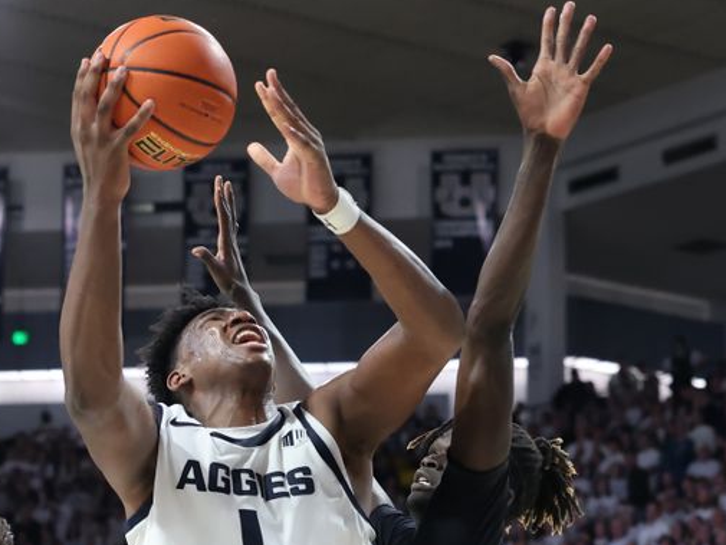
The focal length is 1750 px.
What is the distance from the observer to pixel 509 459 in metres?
4.24

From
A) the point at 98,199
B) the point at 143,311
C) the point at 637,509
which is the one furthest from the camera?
the point at 143,311

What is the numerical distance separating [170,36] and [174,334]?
2.38ft

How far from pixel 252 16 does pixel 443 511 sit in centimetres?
1372

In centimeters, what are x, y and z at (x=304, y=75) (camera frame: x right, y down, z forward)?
(-63, -210, 1873)

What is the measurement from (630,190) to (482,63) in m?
2.63

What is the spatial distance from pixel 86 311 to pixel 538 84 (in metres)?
1.14

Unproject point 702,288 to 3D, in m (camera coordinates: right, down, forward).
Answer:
(4.69, 0.22, 24.45)

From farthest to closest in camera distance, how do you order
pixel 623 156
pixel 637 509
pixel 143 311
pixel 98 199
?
1. pixel 143 311
2. pixel 623 156
3. pixel 637 509
4. pixel 98 199

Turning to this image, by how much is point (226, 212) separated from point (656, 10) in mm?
12842

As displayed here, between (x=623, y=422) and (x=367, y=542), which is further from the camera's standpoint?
(x=623, y=422)

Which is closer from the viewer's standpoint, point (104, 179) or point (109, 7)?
point (104, 179)

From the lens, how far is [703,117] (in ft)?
62.0

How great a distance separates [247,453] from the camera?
374cm

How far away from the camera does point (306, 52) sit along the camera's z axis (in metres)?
18.1

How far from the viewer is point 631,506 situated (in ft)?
52.5

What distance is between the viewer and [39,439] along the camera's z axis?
71.4 ft

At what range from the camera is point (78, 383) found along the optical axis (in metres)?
3.50

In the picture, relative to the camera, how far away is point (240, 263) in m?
4.76

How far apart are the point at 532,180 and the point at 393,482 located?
586 inches

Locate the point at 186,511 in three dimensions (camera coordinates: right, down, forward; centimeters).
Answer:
(-37, 50, 363)

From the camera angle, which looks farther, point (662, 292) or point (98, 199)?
point (662, 292)

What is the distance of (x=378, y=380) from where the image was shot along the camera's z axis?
12.7ft
